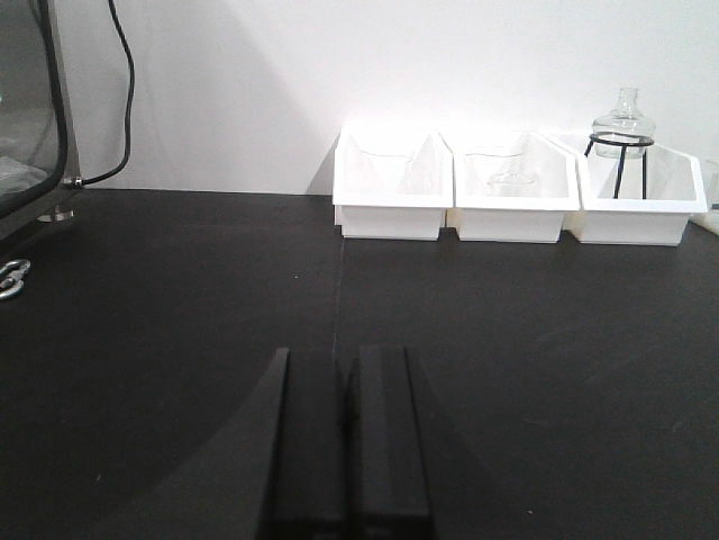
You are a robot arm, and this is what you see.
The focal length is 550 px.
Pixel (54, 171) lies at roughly 75 centimetres from the camera.
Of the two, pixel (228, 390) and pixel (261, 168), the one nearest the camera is pixel (228, 390).
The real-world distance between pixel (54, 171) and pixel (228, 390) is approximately 48 centimetres.
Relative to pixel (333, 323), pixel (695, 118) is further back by 35 centimetres.
